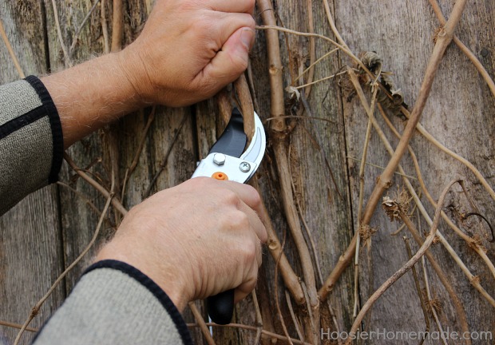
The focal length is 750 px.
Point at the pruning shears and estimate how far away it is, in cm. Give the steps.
Position in the image: (232, 170)
Edge pixels: (218, 323), (239, 111)
Apparent size = √((239 - 218)² + (323 - 111)²) = 213 px
Real size ≈ 18.4 cm
Distance = focal length × real size / apparent size = 750 × 18.4 / 213 = 64.8 cm
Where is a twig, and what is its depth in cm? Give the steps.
Position in the image: (283, 160)
Edge pixels: (262, 0), (312, 340)
Apparent size = √((312 - 262)² + (340 - 0)²) = 344 px
Real size ≈ 32.9 cm
Distance = focal length × real size / apparent size = 750 × 32.9 / 344 = 71.7 cm
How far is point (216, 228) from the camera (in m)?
0.583
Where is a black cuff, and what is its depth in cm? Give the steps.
Position in the image: (53, 124)
Edge pixels: (37, 77), (57, 180)
Apparent size = √((57 - 37)² + (180 - 77)²) = 105 px
Real size ≈ 9.3 cm
Distance = focal length × real size / apparent size = 750 × 9.3 / 105 = 66.4 cm
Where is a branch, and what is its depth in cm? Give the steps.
Position in the image: (408, 264)
Edge pixels: (347, 343), (454, 180)
Apparent size = √((454 - 347)² + (343 - 180)²) = 195 px
Real size ≈ 15.8 cm
Distance = focal length × real size / apparent size = 750 × 15.8 / 195 = 60.8 cm
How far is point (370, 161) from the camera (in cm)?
73.2
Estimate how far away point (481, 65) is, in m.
0.712
